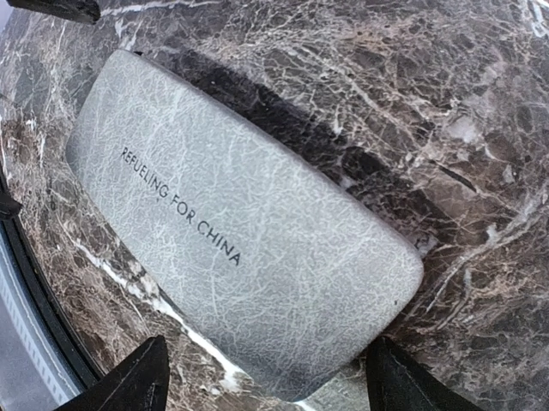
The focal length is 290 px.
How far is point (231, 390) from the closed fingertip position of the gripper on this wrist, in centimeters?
5.5

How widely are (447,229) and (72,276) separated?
22.6cm

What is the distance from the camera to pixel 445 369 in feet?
0.298

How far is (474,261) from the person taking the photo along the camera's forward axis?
8.9 cm

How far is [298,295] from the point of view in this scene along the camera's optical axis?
8.0 centimetres

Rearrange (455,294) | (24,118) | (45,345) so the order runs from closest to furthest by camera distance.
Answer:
(455,294), (45,345), (24,118)

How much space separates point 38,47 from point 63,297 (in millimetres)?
272

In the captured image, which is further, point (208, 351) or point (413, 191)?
point (208, 351)

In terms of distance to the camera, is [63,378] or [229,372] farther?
[63,378]

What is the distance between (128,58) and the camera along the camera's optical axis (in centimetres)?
11.0

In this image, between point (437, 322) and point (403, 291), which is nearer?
point (403, 291)

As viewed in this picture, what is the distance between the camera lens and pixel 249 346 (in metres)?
0.085

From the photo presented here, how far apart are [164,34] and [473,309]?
207mm

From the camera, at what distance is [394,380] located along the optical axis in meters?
0.074

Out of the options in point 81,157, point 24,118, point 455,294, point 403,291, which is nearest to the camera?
point 403,291

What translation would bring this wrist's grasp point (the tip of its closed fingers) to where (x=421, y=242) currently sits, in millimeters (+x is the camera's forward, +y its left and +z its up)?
(4, -57, 38)

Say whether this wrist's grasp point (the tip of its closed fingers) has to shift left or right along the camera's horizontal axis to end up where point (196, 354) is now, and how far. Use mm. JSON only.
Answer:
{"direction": "left", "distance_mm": 36}

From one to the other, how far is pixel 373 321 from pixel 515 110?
9.8 cm

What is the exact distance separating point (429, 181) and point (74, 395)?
295 mm

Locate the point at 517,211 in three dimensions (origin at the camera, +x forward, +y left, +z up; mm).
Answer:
(83, -95, -2)

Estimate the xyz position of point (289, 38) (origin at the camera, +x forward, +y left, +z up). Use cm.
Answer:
(11.8, -1.0, 7.6)

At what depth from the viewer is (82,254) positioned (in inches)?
6.72

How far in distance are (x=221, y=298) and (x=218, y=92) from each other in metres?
0.094

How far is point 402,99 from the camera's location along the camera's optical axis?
100 mm

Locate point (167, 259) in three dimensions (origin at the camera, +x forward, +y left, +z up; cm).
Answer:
(9.7, 3.4, -1.9)

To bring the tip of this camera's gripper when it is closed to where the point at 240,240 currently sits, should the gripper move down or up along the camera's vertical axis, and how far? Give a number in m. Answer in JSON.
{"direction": "up", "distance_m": 0.042}

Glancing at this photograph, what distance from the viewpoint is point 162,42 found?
0.147 meters
